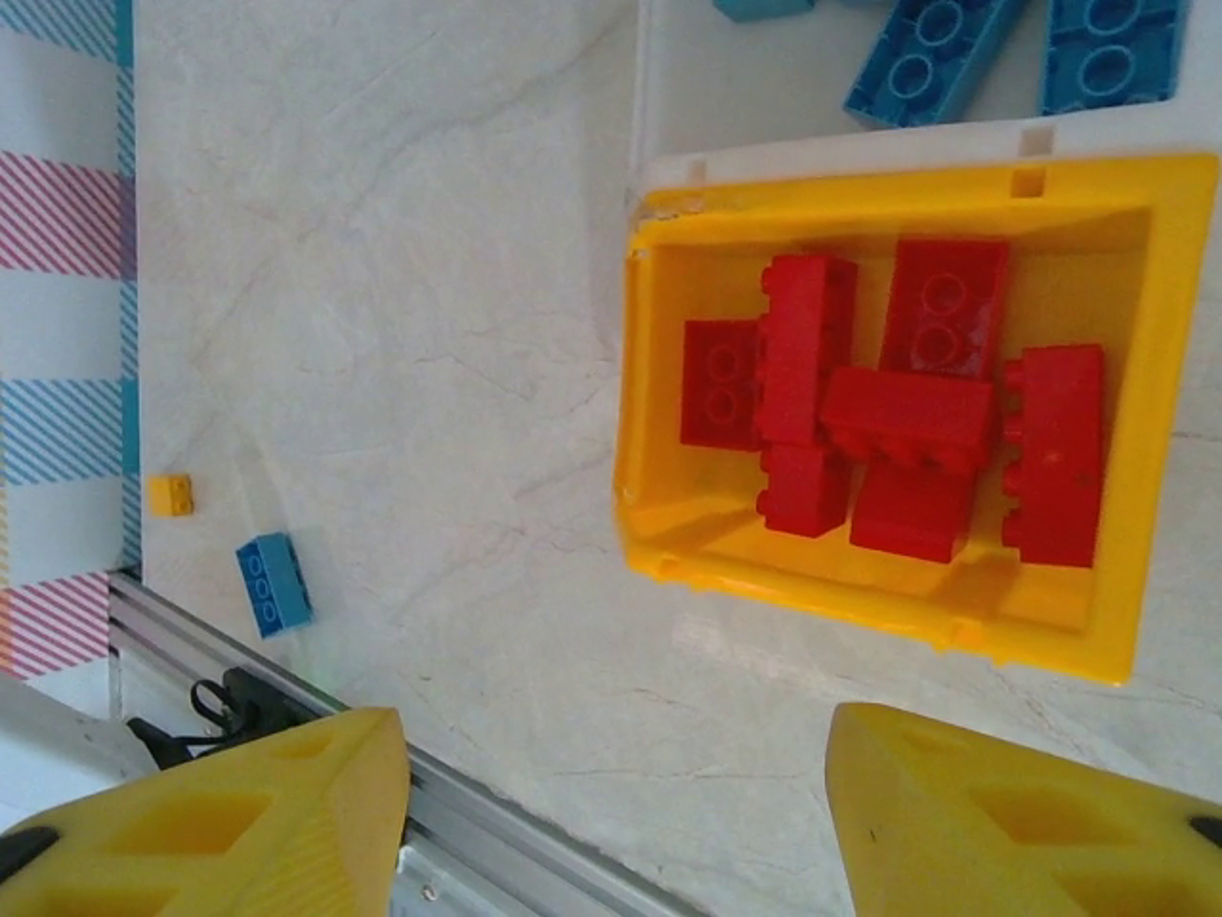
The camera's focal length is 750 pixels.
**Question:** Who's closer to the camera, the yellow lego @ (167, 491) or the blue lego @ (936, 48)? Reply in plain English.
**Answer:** It looks like the blue lego is nearer.

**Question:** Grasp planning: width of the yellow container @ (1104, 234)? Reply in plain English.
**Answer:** I'd estimate 11.8 cm.

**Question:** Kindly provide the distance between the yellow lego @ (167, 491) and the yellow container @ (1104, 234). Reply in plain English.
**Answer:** ~61.0 cm

